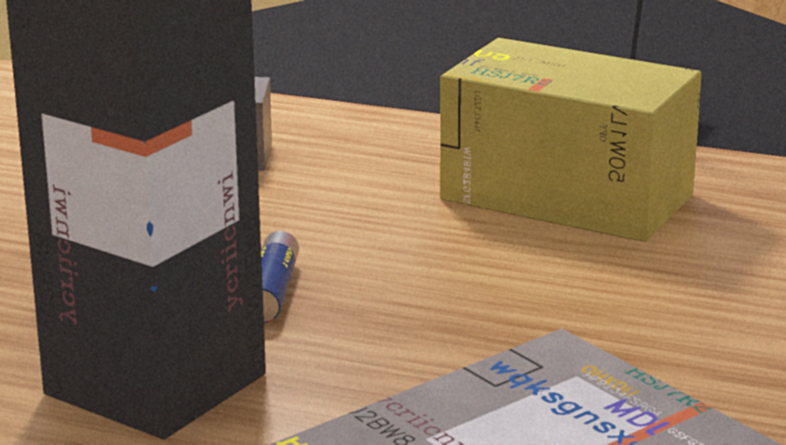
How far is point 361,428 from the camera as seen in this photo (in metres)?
0.751

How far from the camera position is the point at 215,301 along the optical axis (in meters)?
0.790

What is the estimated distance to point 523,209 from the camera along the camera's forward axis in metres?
0.987

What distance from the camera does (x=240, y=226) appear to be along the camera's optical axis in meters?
0.792

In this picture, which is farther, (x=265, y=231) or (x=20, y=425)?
(x=265, y=231)

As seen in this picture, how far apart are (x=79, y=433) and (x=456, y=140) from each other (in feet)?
0.960

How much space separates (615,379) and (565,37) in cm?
50.9

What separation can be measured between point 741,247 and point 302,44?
1.318 ft

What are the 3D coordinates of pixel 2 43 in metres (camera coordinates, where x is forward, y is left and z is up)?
(3.801, 0.793, 0.364)

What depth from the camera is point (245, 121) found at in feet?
2.552

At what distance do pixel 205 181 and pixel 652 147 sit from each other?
270mm

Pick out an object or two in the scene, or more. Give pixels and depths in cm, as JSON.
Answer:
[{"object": "box", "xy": [569, 137], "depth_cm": 95.7}]

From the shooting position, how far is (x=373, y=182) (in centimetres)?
103.3

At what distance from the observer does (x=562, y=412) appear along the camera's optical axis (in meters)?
0.762

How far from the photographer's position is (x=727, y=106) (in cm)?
113.8

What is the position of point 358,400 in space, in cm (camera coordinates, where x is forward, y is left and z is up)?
(81.3, 1.5, -7.7)

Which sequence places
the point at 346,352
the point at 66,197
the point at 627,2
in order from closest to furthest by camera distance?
the point at 66,197, the point at 346,352, the point at 627,2

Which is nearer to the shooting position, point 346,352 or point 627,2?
point 346,352
